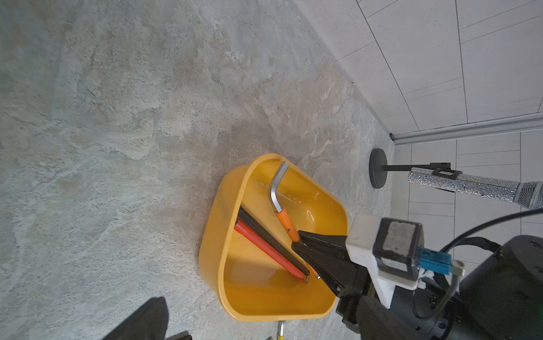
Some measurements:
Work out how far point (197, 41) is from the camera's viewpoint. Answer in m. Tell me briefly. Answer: From where the picture was taken, point (197, 41) is about 0.240 m away.
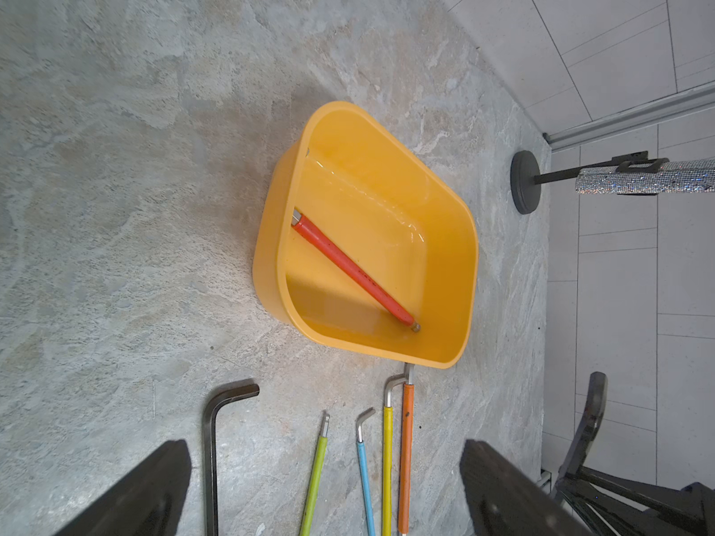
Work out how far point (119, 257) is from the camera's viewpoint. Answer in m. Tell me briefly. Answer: From where the picture was taken, point (119, 257) is about 0.165 m away.
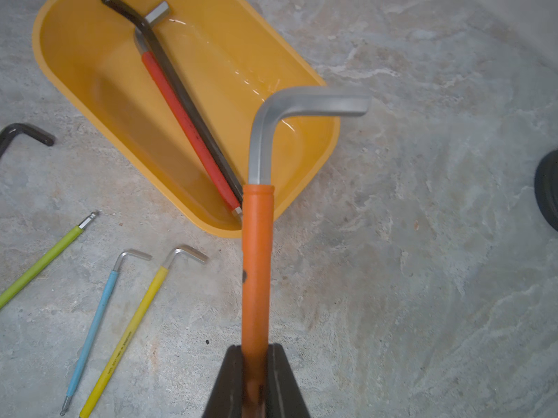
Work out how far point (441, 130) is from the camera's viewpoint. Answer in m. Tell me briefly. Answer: From where the picture was taken, point (441, 130) is about 0.330 m away.
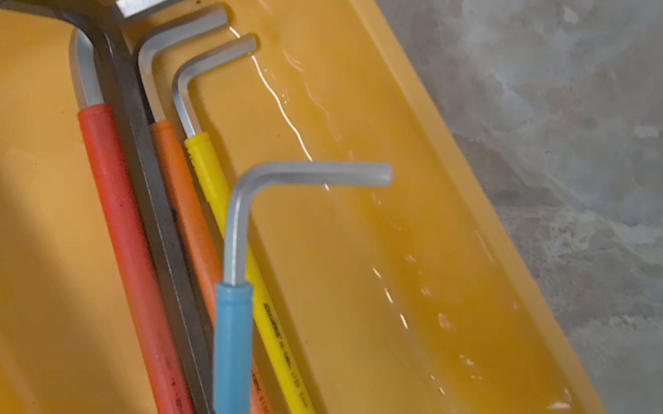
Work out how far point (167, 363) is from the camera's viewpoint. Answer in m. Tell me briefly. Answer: From where the picture was taken, point (167, 363) is about 0.166 m away.
